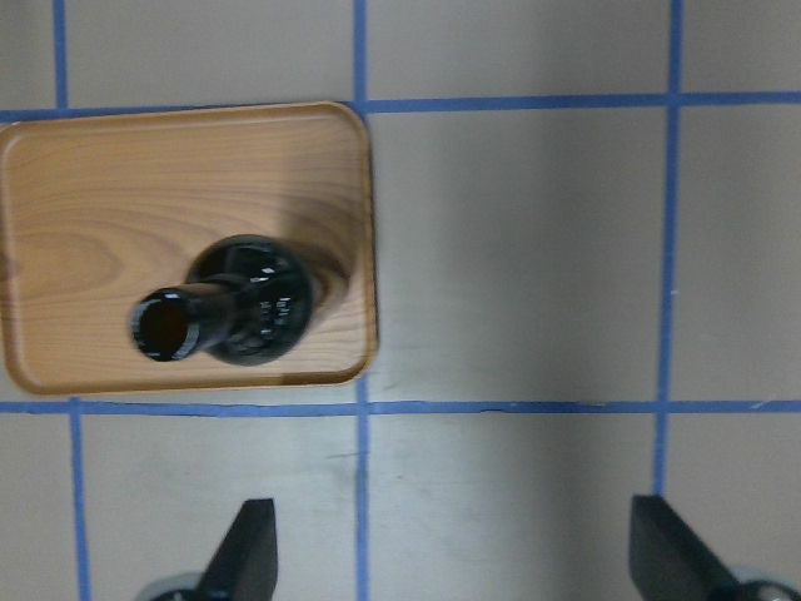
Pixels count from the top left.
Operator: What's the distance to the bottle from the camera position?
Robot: Close to 0.276 metres.
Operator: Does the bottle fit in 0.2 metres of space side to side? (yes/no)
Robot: Yes
